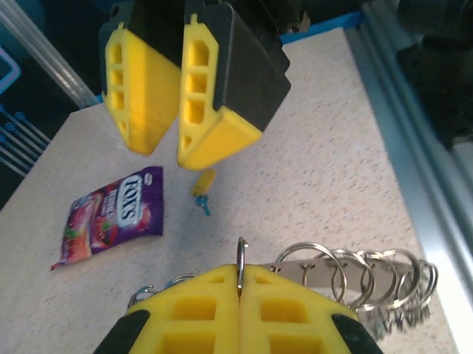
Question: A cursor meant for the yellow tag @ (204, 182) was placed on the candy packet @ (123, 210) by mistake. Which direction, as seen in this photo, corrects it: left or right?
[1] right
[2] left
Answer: [1]

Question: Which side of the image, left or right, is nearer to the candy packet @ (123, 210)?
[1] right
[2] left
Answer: [2]

